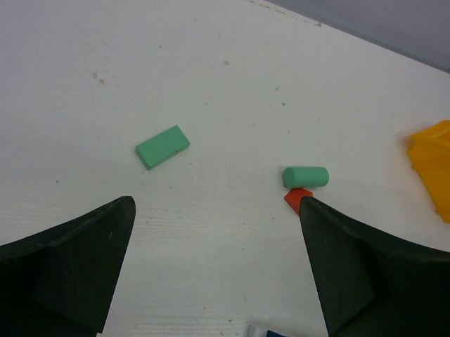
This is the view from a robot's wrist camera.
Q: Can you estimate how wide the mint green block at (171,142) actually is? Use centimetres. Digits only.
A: 3.1
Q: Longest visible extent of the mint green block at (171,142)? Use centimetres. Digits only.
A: 5.9
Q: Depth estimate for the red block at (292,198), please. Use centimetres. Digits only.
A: 37.6
